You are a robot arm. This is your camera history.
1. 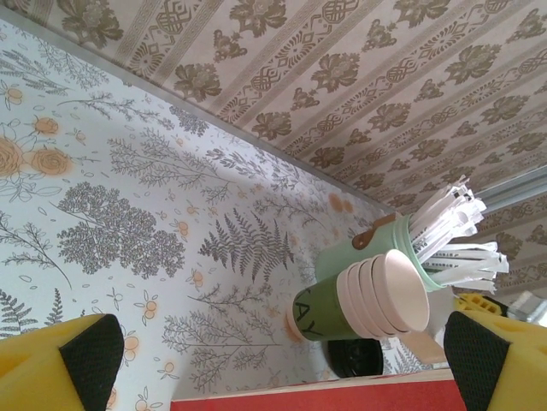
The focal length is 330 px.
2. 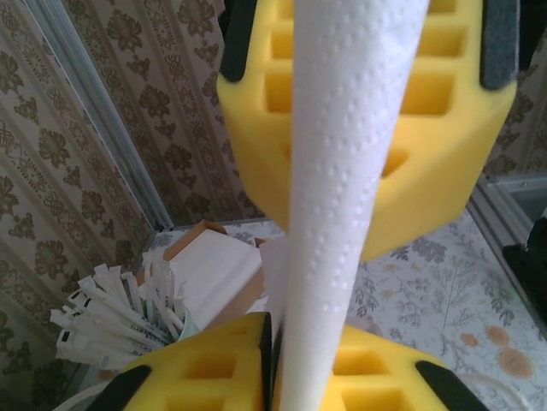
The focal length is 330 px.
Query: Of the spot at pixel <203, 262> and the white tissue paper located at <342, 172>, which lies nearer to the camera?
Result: white tissue paper located at <342, 172>
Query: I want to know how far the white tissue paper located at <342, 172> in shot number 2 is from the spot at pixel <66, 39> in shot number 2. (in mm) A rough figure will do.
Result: 756
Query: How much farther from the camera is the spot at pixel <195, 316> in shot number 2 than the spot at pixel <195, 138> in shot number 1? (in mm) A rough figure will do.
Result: 100
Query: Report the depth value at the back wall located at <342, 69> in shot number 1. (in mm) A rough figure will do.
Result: 466
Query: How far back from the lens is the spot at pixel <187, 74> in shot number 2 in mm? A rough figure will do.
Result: 650
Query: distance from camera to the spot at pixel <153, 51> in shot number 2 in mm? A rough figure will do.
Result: 627
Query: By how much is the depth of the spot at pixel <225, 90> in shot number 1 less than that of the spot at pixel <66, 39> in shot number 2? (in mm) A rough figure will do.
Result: 123
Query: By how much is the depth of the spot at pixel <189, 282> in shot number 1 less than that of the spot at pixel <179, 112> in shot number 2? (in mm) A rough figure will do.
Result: 343
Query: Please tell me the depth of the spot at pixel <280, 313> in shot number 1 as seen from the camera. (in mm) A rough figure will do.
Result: 429
